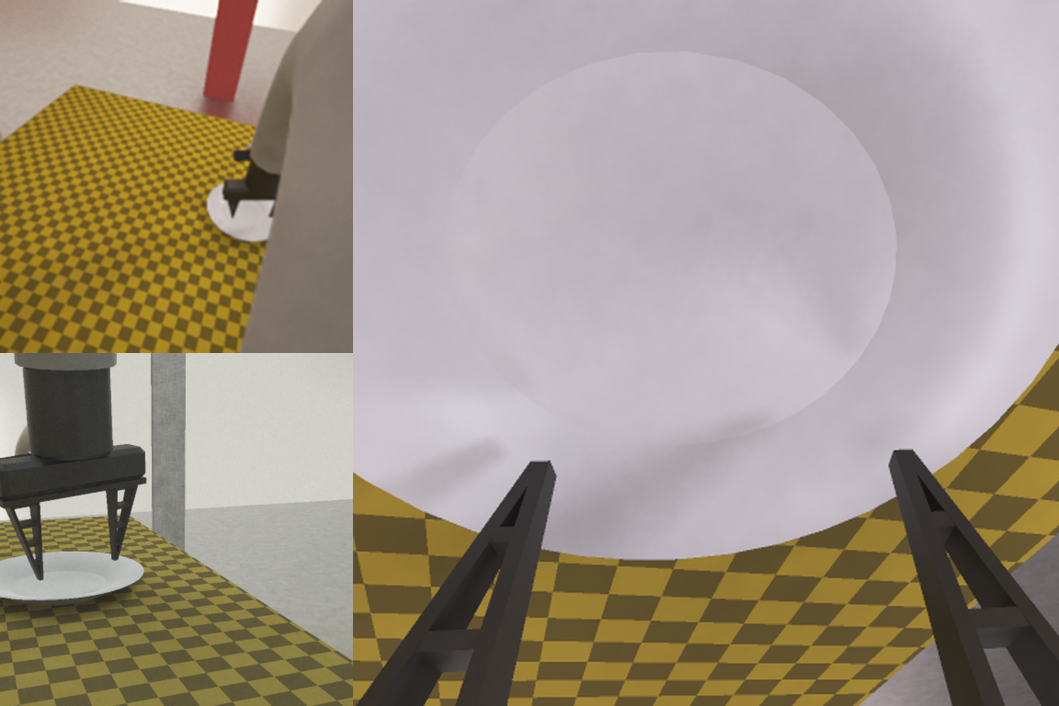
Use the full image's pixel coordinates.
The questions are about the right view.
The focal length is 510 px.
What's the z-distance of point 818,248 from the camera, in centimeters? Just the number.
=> 10.1
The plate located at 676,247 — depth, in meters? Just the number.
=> 0.099
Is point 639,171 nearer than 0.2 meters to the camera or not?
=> Yes
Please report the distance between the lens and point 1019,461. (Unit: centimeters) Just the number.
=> 15.5
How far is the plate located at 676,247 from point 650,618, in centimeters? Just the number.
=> 16.0
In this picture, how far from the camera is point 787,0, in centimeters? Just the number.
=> 7.1
